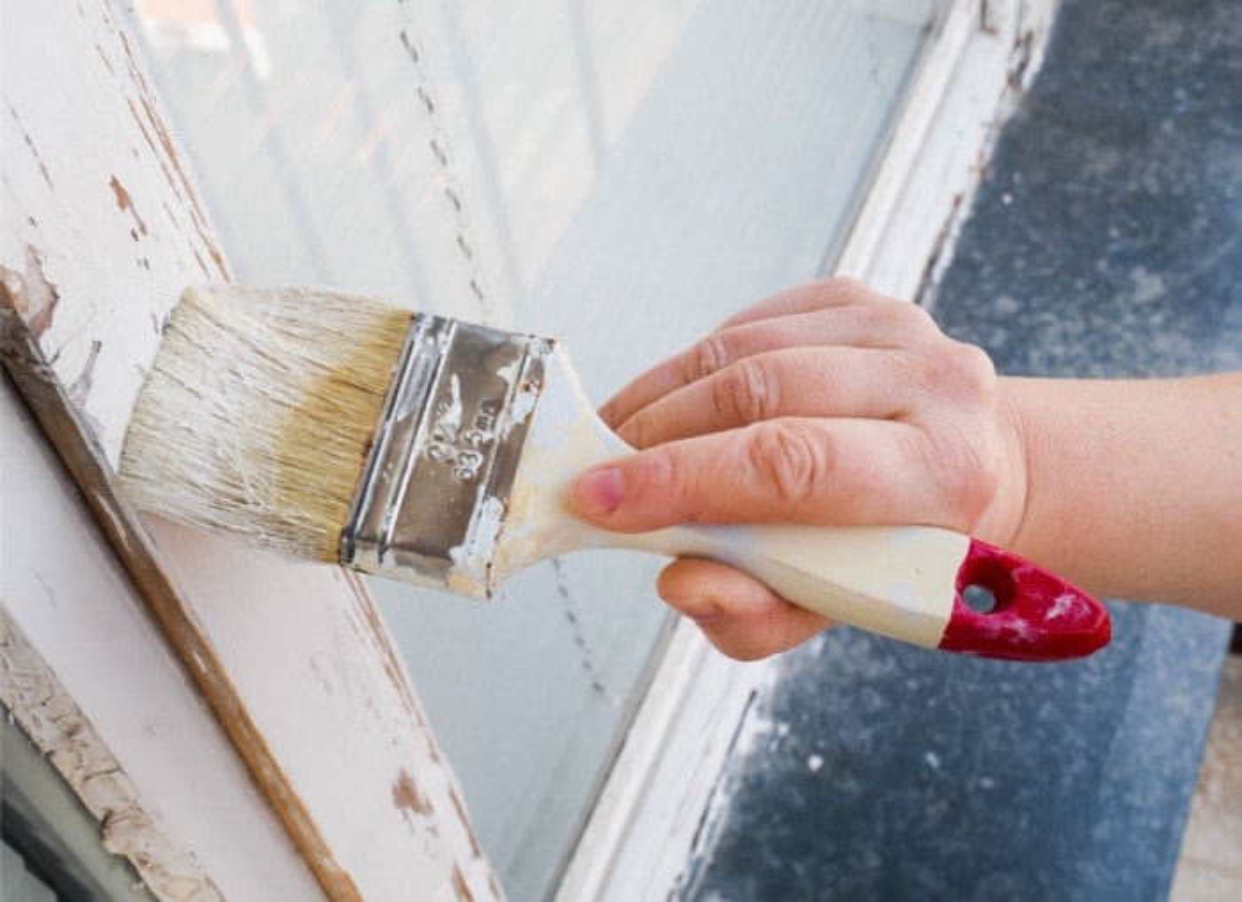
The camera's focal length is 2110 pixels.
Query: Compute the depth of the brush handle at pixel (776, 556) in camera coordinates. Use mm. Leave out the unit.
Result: 480
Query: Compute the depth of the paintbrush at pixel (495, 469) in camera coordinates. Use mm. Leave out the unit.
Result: 452
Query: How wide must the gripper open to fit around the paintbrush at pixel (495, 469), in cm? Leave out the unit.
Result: 5.5
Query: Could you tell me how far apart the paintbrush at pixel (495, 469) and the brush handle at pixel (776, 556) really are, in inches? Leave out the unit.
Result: 2.8
